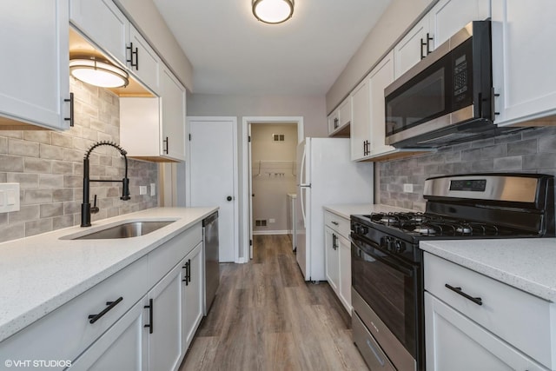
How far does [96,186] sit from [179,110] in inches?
43.6

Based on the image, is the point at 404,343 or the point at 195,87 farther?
the point at 195,87

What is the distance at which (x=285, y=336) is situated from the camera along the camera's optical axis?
1.88 metres

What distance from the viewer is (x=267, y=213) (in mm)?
5551

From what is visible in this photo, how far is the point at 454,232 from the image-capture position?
116 cm

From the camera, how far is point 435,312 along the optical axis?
39.4 inches

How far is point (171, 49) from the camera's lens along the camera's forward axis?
218 cm

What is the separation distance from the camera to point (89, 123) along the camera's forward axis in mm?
1615

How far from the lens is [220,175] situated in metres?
3.59

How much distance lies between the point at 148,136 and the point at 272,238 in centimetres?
357

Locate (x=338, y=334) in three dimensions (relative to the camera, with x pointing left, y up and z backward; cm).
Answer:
(-45, -111, -191)

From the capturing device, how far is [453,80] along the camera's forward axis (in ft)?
3.80

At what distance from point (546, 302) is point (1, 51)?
5.39 feet

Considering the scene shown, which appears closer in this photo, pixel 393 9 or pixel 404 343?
pixel 404 343

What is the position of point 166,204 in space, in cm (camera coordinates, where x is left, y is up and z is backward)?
(149, -25, -339)

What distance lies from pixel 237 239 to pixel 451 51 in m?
3.12

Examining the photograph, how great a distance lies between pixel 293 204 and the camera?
4.40 m

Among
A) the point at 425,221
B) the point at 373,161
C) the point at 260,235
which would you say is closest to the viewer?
the point at 425,221

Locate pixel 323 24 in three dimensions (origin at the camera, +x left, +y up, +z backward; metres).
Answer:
(-0.37, 1.32, -2.09)

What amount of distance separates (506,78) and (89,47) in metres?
1.88

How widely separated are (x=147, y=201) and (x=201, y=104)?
5.79ft

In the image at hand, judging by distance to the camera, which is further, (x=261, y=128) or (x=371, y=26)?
(x=261, y=128)

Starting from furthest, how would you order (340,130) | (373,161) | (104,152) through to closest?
(340,130) > (373,161) > (104,152)
